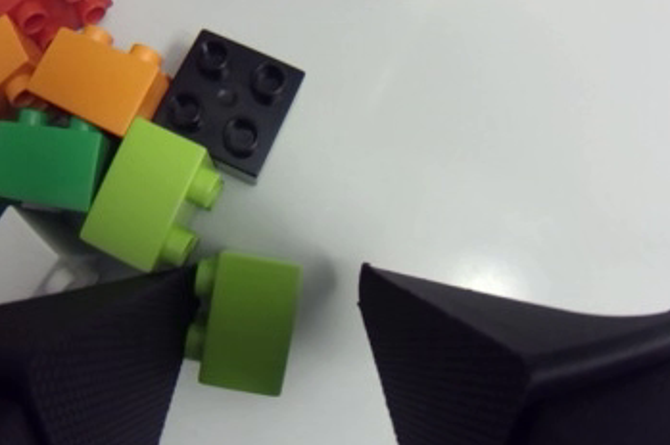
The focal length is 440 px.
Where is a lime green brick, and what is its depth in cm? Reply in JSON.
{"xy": [248, 323], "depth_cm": 9.1}
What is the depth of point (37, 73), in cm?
9.7
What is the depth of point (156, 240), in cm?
9.3
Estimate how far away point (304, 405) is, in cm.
11.7
